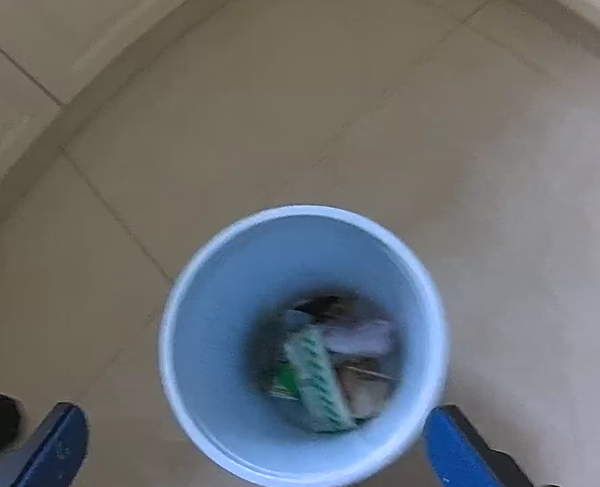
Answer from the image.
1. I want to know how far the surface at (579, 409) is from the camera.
392 millimeters
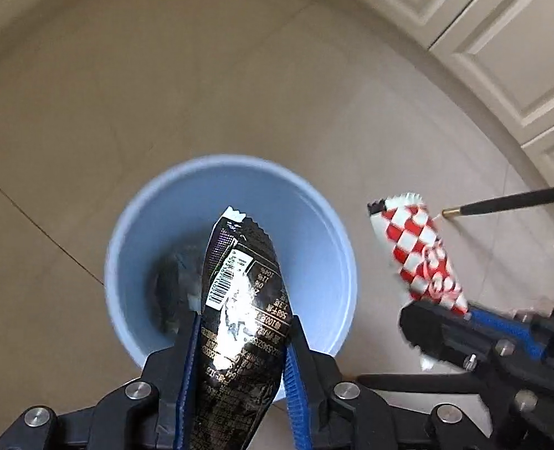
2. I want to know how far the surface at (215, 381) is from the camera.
96 millimeters
